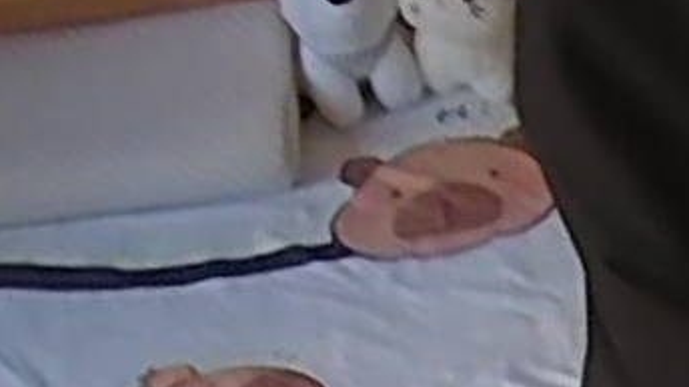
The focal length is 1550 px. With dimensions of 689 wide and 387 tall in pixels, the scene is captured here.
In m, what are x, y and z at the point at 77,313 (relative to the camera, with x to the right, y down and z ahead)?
(-0.234, 0.106, 1.390)

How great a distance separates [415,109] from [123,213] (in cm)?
31.0

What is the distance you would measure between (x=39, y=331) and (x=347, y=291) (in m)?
0.269

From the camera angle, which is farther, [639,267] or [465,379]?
[465,379]

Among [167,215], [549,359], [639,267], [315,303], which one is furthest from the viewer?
[167,215]

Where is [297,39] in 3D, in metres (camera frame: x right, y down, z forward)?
(-0.048, -0.160, 1.621)

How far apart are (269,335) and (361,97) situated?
13.18 inches

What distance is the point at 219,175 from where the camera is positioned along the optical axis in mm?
1554

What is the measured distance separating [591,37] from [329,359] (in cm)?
106.5

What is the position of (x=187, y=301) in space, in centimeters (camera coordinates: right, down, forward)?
(-13.9, 9.6, 139.5)

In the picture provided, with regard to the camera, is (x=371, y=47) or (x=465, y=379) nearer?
(x=465, y=379)

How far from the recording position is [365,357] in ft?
4.266

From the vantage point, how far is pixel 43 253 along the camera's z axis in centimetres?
148.8

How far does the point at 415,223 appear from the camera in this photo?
146.1 cm

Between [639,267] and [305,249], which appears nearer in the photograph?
[639,267]

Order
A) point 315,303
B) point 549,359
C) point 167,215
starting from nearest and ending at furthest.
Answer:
point 549,359 → point 315,303 → point 167,215

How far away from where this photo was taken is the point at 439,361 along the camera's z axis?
1.270 m

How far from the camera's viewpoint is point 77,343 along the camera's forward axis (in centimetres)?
136.4

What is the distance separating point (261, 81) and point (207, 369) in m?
0.386

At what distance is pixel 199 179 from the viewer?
61.21 inches

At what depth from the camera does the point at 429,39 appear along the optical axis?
1563 mm

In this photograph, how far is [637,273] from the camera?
27.7 cm

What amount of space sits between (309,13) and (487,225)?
0.308 m
